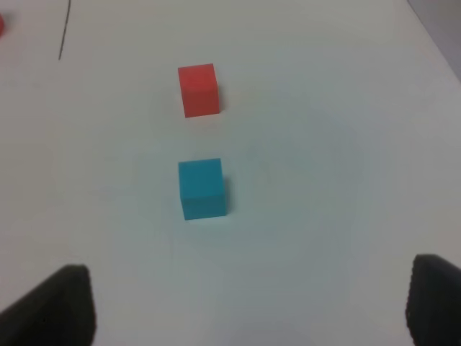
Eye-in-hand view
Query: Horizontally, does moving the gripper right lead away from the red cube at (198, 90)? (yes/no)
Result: yes
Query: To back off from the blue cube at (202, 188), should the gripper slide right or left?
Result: right
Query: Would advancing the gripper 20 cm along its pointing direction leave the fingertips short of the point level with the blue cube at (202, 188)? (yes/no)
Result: yes
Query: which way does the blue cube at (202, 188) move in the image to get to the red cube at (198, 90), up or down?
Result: up
